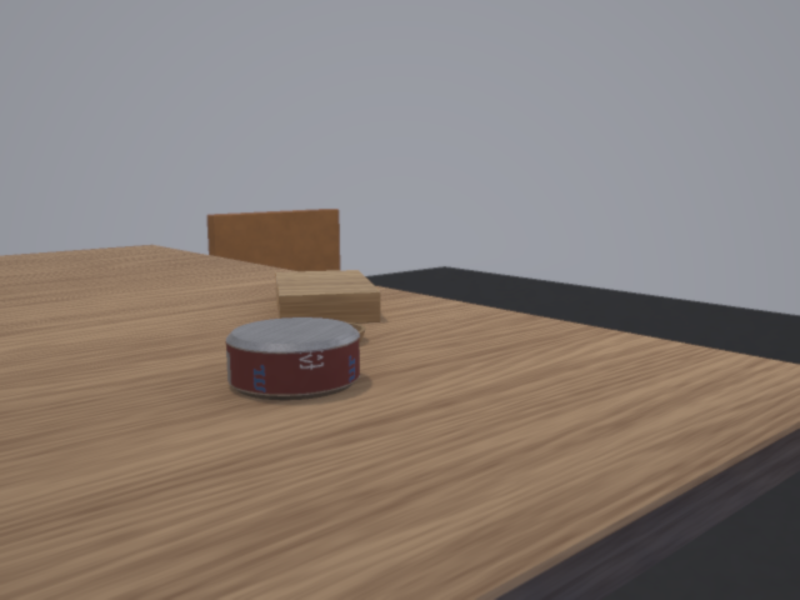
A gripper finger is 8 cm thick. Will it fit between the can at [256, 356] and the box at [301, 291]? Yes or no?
Yes
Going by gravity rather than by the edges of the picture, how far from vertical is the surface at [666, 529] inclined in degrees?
0
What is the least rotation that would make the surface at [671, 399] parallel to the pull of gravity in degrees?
90
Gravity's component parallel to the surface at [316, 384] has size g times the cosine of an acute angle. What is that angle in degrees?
0
